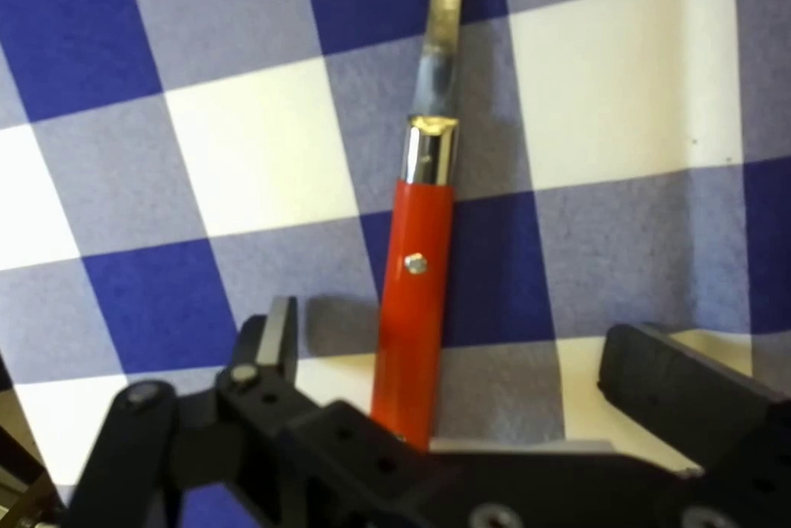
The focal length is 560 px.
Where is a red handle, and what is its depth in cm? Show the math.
Location: (411, 313)
Edges: (381, 312), (442, 318)
Size in pixels = √((442 - 381)² + (318 - 312)²) = 61 px
Actual size ≈ 1.6 cm
Depth = focal length × actual size / size in pixels = 560 × 1.6 / 61 = 14.7 cm
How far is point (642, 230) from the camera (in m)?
0.14
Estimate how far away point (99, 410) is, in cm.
19.3
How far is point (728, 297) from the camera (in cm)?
13.8
